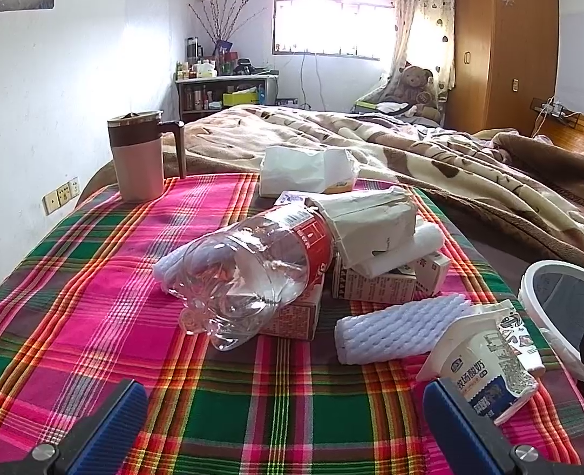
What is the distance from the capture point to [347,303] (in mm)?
284

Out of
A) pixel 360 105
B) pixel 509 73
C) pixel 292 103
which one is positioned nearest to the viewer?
pixel 509 73

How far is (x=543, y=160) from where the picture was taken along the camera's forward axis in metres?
0.993

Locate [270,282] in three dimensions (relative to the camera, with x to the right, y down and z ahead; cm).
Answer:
(-1.2, 2.4, 17.9)

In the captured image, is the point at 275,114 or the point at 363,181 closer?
the point at 363,181

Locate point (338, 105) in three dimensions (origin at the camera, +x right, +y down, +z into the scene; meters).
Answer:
(0.383, -1.117, 2.627)

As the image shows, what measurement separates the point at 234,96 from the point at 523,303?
236.7 cm

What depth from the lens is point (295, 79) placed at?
2571mm

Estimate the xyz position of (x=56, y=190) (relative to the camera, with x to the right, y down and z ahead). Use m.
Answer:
(-1.046, -0.252, 1.217)

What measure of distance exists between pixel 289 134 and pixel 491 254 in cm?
76.0

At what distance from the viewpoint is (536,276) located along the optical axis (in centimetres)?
35.0

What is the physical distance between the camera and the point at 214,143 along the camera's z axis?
0.869 meters

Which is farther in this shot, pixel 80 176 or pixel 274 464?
pixel 80 176

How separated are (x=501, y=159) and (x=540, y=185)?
36.7 cm

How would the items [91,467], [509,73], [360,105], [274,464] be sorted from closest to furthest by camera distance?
[91,467]
[274,464]
[509,73]
[360,105]

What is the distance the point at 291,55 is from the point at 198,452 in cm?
285.2

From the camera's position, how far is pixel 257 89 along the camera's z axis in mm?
2304

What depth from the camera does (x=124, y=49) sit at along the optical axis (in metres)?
1.532

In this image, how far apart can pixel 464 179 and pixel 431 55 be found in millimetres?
2117

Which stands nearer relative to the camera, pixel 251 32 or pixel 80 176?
pixel 80 176

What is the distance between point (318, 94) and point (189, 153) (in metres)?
2.145

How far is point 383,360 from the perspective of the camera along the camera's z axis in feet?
0.690

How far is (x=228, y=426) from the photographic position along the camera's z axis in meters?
0.174
